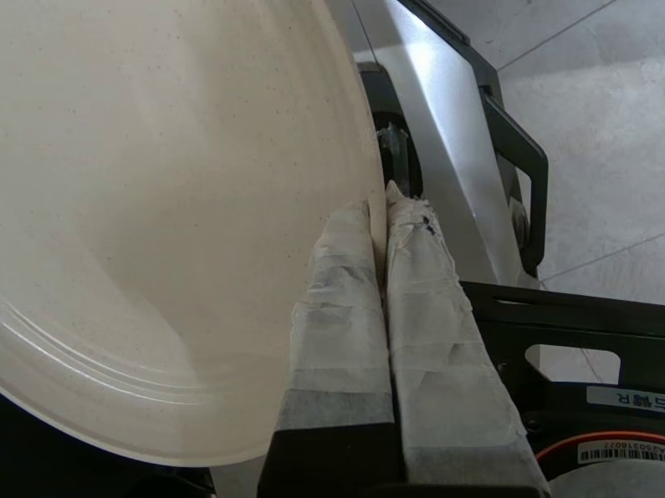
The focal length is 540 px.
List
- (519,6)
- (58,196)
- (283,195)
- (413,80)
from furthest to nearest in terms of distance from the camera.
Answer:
(519,6)
(413,80)
(58,196)
(283,195)

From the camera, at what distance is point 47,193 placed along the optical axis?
0.187m

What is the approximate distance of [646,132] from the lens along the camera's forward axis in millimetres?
728

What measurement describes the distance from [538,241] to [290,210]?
1.856ft

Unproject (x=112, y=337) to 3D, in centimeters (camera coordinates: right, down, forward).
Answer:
(-8.1, 3.3, 19.9)

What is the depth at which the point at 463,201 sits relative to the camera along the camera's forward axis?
0.605 metres

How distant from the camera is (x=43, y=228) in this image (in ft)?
0.630

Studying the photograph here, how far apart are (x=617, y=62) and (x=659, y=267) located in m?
0.315

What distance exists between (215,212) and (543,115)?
2.338 ft

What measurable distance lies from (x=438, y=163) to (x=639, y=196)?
1.206 ft

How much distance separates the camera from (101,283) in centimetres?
19.6

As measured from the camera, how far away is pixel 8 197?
189 mm

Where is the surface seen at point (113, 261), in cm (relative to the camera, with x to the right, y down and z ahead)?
(-7.8, 0.5, 19.2)

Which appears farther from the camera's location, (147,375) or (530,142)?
(530,142)

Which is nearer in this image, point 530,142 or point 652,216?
point 530,142

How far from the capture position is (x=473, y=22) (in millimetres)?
747

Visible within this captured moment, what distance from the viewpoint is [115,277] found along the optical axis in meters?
0.194

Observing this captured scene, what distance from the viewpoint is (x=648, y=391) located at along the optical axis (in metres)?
0.184

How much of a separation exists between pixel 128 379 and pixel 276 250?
8.4cm

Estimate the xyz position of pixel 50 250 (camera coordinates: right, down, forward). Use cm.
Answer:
(-10.2, 0.0, 19.5)

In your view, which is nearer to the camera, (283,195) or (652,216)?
(283,195)

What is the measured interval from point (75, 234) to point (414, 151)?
46.5 centimetres

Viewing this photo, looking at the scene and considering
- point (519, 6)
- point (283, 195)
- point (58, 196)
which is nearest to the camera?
point (283, 195)
